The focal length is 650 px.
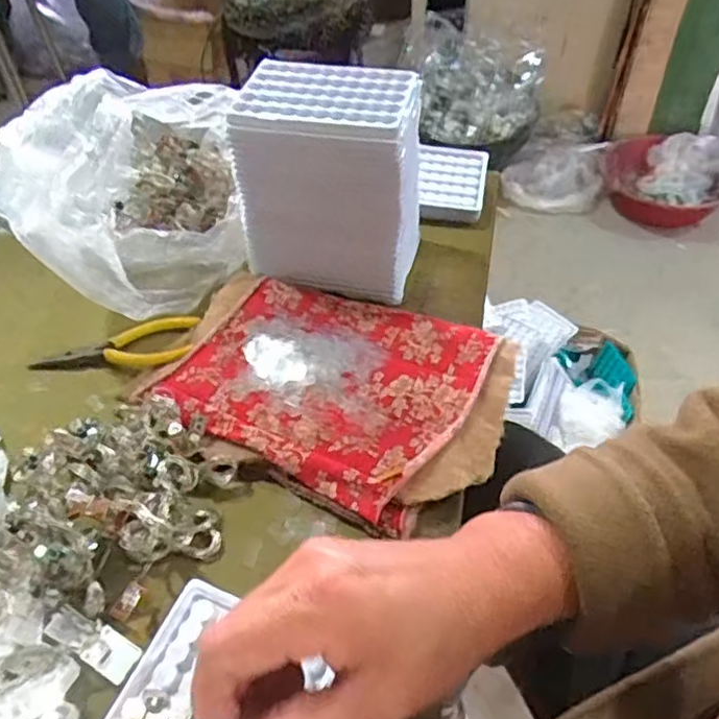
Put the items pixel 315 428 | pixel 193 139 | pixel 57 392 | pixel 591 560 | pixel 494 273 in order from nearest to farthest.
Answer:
pixel 591 560 → pixel 315 428 → pixel 57 392 → pixel 193 139 → pixel 494 273

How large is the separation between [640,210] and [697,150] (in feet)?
0.950

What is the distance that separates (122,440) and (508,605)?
25.6 cm

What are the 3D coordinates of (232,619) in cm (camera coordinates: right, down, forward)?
(-4.6, 9.4, 23.4)

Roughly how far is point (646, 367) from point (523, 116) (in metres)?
0.745

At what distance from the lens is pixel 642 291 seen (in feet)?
4.925

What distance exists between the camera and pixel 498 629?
257mm

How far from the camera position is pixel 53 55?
223.1 centimetres

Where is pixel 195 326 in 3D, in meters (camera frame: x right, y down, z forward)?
(-0.124, -0.025, 0.490)

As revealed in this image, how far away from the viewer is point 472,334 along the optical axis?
1.537 ft

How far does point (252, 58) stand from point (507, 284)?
892 mm

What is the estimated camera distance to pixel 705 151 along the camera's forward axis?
1.736 m

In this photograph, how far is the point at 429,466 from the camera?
40.4 cm

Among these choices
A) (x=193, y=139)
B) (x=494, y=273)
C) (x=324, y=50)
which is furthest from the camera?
(x=324, y=50)

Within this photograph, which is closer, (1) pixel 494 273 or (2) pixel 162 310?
(2) pixel 162 310

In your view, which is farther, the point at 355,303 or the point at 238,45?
the point at 238,45

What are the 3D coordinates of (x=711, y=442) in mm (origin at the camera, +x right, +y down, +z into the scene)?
(162, 38, 297)

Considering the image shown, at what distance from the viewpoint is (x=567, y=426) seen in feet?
3.120

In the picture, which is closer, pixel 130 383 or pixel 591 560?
pixel 591 560

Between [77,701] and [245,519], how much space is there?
0.126 metres

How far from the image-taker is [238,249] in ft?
1.778

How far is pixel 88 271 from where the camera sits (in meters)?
0.444

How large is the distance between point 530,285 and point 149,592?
4.334 feet
